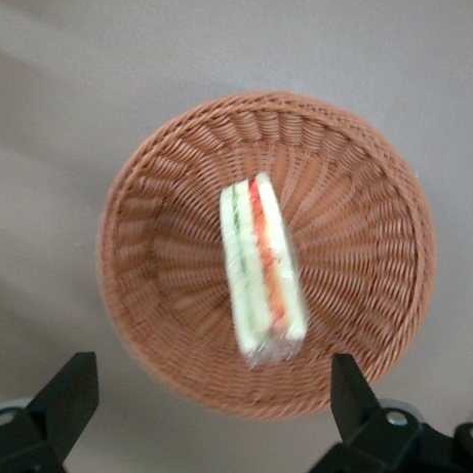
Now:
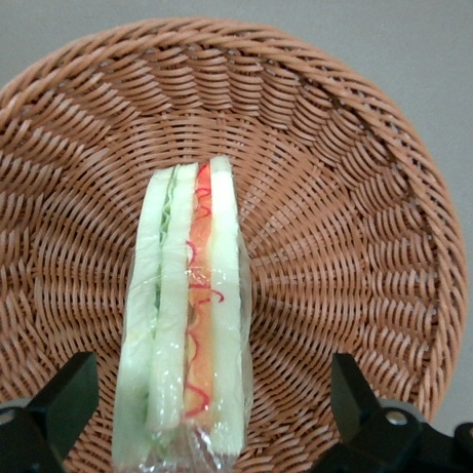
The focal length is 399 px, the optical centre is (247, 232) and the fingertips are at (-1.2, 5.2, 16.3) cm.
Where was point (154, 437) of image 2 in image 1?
[259, 335]
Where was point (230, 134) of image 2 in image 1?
[263, 156]
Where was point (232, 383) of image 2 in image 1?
[293, 304]
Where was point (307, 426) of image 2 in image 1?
[348, 336]
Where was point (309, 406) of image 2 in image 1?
[348, 323]
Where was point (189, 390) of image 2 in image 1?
[272, 310]
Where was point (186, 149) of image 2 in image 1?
[237, 171]
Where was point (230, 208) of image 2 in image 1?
[274, 206]
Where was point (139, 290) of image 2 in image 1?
[232, 264]
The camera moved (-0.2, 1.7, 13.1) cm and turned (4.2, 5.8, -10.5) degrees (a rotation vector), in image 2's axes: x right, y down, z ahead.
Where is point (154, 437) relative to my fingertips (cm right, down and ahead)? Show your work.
Match in image 1: (259, 335)
Lens distortion: small
Corrected for the turn = (259, 335) rotated by (-4.2, -5.8, 10.5) degrees = (196, 364)
Shift in y = 364 - 437 = -73 px
Pixels from centre = 364 - 232 = 132 px
Depth = (focal length * move down - pixels from centre * move ahead) / shift = (399 * 1.7 - 132 * 13.1) / (-73) = (678.3 - 1729.2) / (-73) = -1050.9 / (-73) = 14.4 cm
Right of the camera = (x - centre x) * depth / focal length = (154 - 247) * 14.4 / 399 = -3.4 cm
Down from the camera = (y - centre y) * depth / focal length = (437 - 232) * 14.4 / 399 = 7.4 cm
From the fingertips = (right, down, depth) - fingertips = (-3.4, 7.4, 14.4) - (-1.2, 5.2, 16.3) = (-2.2, 2.2, -1.9) cm
If I closed now, would that point be between the fingertips? no
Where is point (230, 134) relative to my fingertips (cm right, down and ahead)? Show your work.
Match in image 1: (263, 156)
Lens distortion: small
Corrected for the turn = (263, 156) rotated by (-4.2, -5.8, 10.5) degrees = (234, 186)
Shift in y = 186 - 134 = 52 px
Pixels from centre = 186 - 232 = -46 px
Depth = (focal length * move down - pixels from centre * move ahead) / shift = (399 * 1.7 - (-46) * 13.1) / 52 = (678.3 - (-602.6)) / 52 = 1280.9 / 52 = 24.6 cm
Right of the camera = (x - centre x) * depth / focal length = (230 - 247) * 24.6 / 399 = -1.0 cm
Down from the camera = (y - centre y) * depth / focal length = (134 - 232) * 24.6 / 399 = -6.0 cm
From the fingertips = (right, down, depth) - fingertips = (-1.0, -6.0, 24.6) - (-1.2, 5.2, 16.3) = (0.2, -11.2, 8.3) cm
If I closed now, would that point be between the fingertips? no
